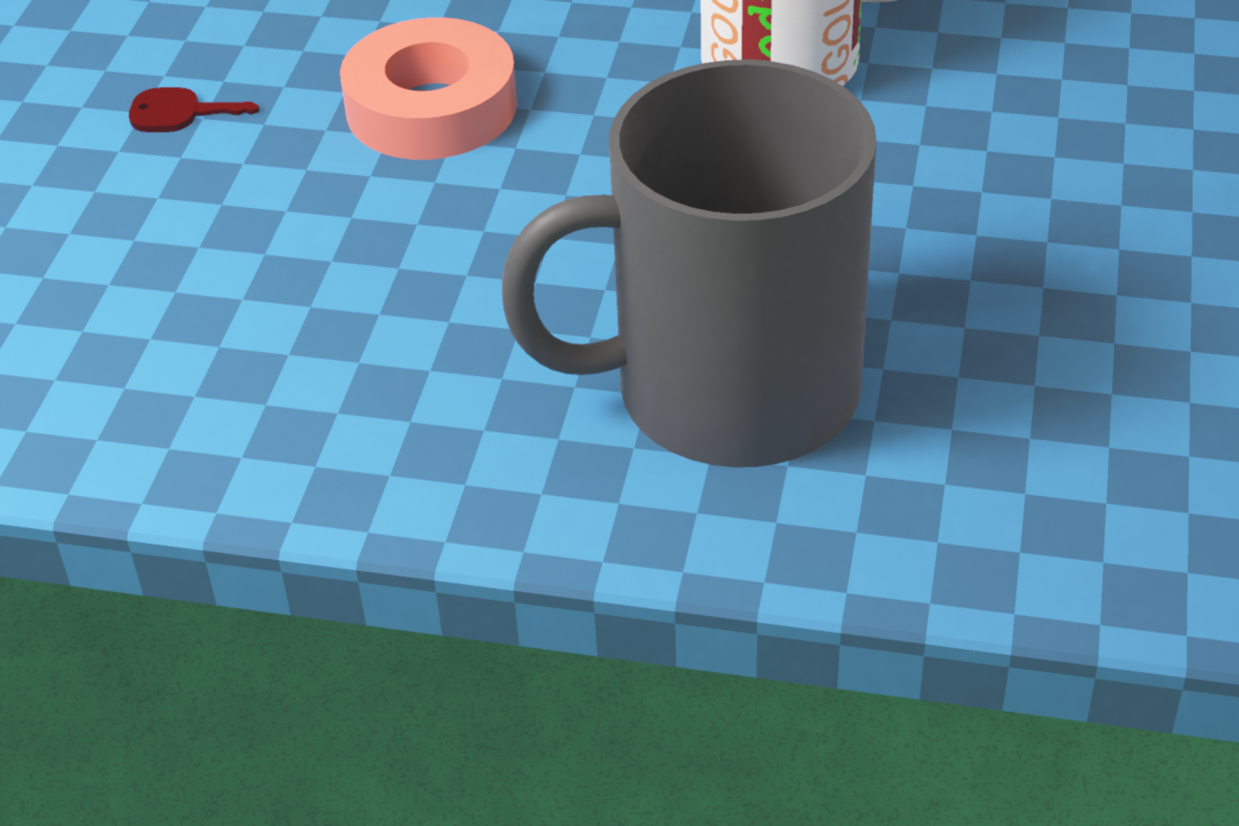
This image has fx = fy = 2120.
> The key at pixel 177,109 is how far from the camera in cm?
81 cm.
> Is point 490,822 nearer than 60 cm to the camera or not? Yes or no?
No.
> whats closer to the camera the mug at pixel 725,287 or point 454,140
The mug at pixel 725,287 sits closer.
